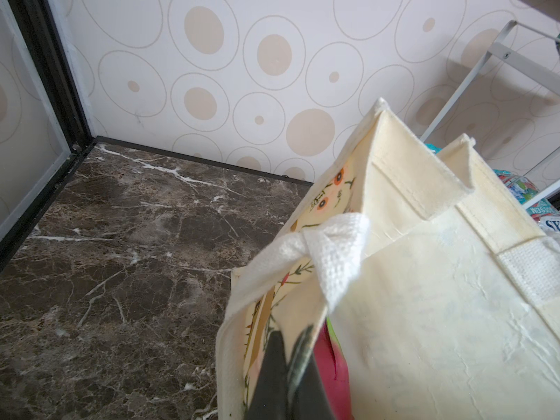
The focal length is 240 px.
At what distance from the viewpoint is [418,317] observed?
8.83 inches

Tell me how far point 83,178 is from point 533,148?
94.6 centimetres

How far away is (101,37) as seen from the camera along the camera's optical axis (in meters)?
0.36

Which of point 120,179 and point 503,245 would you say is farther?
point 120,179

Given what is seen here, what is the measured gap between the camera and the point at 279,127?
0.48 metres

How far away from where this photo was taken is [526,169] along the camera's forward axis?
0.59m

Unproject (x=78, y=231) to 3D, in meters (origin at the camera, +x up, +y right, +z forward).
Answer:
(-0.028, -0.281, 0.335)

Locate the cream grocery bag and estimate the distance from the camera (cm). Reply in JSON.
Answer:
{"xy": [445, 291], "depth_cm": 20.0}

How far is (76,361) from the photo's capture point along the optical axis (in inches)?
9.99

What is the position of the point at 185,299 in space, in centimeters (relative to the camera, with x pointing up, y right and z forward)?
(-11.3, -12.7, 32.0)

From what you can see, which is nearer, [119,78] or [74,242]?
[74,242]

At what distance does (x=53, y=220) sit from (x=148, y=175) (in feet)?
0.46

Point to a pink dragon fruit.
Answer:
(332, 366)

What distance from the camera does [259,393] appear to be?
2.47 inches

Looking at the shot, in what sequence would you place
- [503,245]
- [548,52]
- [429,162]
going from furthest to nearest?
[548,52] > [503,245] > [429,162]

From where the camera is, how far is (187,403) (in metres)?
0.26

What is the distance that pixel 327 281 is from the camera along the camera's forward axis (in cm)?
7.4

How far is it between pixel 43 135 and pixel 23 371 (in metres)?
0.34

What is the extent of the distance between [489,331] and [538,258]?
69 mm
